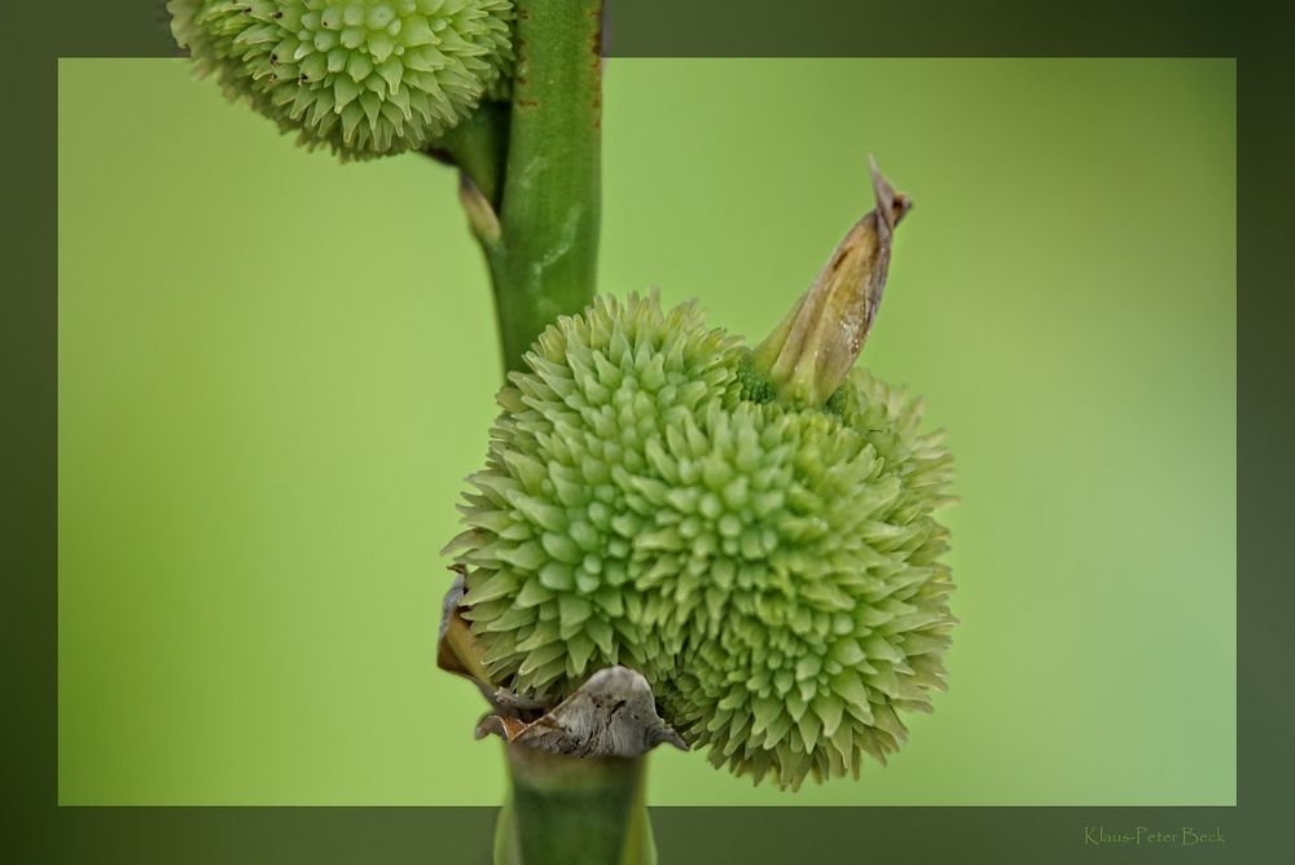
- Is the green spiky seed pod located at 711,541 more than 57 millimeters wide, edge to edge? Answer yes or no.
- no
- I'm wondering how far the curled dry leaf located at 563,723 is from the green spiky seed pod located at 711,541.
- Just about 12 millimeters.
